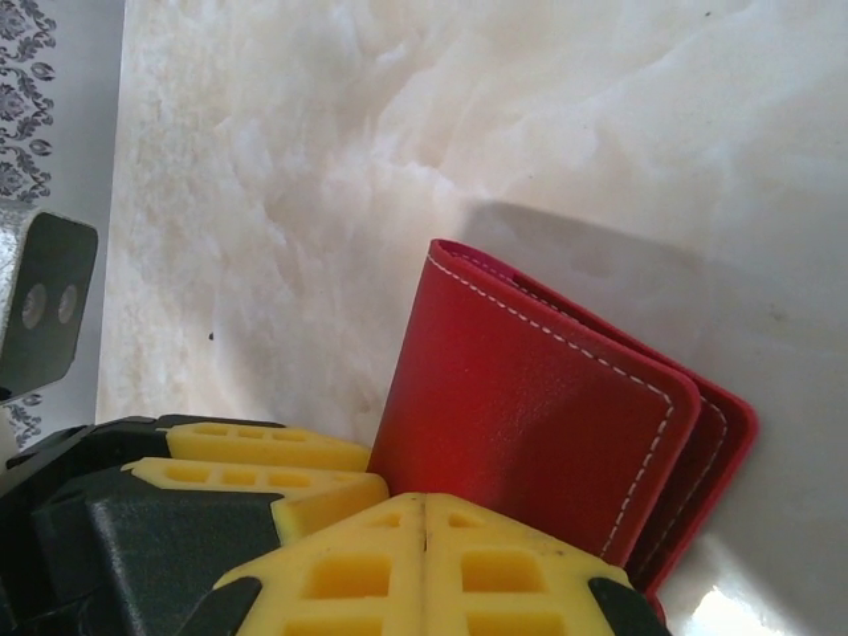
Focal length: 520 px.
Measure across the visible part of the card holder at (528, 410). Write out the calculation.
True size ~ 7.3 cm
Edge pixels: (399, 358), (727, 485)
Apparent size = sqrt((727 - 399)**2 + (485 - 358)**2) = 352 px
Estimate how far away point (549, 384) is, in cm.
9.3
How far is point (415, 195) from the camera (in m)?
0.151
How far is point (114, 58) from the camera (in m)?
0.432
